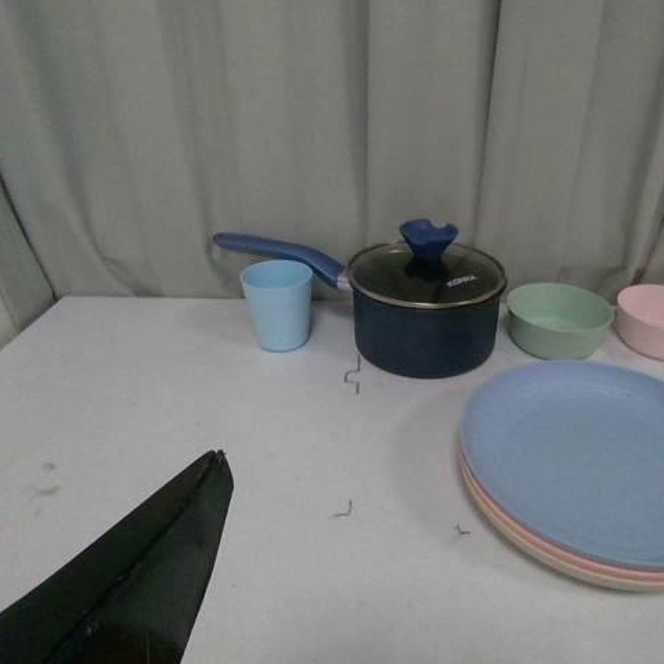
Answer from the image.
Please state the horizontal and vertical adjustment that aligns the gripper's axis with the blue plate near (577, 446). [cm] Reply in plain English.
Move the gripper 14.9 centimeters to the right and 24.6 centimeters down.

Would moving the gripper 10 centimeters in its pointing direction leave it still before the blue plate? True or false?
True

